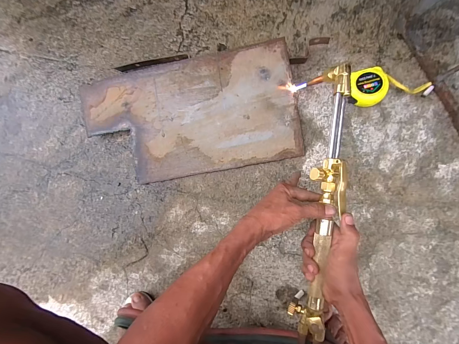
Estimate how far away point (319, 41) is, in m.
0.53
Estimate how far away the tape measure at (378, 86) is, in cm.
51.0
